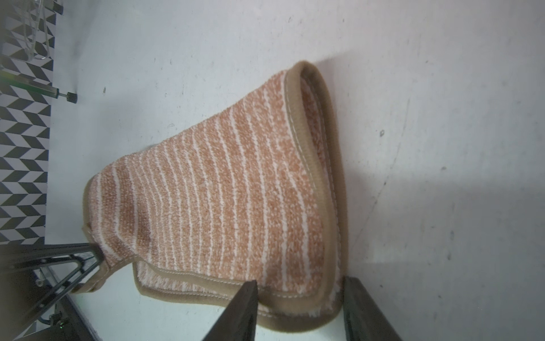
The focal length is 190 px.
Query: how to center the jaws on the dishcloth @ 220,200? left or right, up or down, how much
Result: left 4.0 centimetres, up 2.0 centimetres
